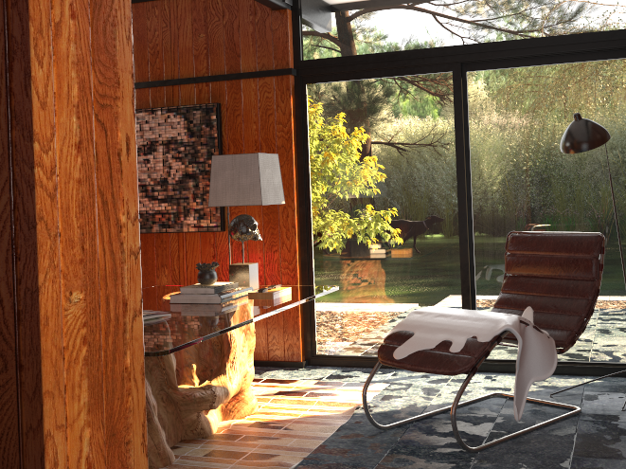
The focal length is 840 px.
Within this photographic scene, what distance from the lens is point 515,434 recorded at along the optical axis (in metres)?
3.86

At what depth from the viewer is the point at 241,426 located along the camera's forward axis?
4.22 m

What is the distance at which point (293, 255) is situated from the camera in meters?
5.56

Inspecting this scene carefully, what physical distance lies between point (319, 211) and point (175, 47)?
1.53 m

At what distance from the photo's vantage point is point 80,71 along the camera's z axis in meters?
1.58

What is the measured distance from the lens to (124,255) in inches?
67.8

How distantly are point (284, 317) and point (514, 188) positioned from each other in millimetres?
1716

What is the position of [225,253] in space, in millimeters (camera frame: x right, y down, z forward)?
(-592, 127, 5730)

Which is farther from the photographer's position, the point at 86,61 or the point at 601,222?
the point at 601,222

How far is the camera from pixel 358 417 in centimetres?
432

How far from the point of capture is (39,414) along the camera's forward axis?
147 cm

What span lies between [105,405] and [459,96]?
3955mm

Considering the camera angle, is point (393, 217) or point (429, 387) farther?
point (393, 217)

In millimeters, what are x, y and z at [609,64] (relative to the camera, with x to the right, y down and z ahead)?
(1757, -1004, 4920)

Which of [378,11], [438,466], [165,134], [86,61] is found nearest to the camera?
[86,61]

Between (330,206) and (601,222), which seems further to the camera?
(330,206)

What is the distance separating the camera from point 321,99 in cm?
551

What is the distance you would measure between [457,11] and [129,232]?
391 centimetres

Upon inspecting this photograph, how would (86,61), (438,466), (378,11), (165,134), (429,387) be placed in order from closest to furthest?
(86,61)
(438,466)
(429,387)
(378,11)
(165,134)

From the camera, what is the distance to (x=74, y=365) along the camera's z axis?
5.12ft

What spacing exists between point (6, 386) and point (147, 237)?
4600 mm

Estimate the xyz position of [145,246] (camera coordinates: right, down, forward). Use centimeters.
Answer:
(-118, 9, 595)

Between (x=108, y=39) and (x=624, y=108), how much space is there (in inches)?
156
